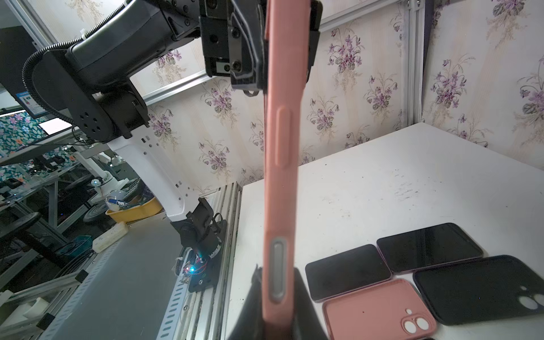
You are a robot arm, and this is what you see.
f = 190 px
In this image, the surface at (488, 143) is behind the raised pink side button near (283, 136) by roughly 45.3 centimeters.
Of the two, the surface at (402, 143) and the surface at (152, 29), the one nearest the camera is the surface at (152, 29).
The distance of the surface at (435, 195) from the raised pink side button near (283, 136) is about 53.0 centimeters.
